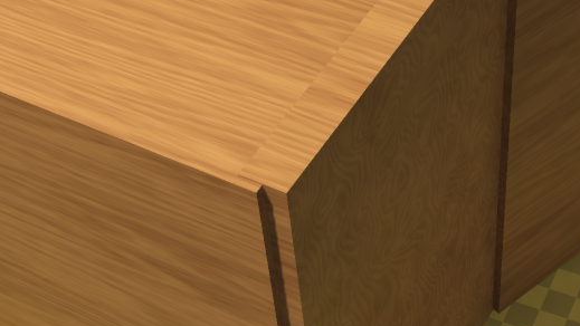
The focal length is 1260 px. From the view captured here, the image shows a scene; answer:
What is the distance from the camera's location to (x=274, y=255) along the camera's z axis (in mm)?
414

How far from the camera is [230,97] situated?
41.7 cm

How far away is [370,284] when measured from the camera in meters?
0.483

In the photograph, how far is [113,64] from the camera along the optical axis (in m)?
0.434

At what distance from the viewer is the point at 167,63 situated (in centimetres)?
43.2
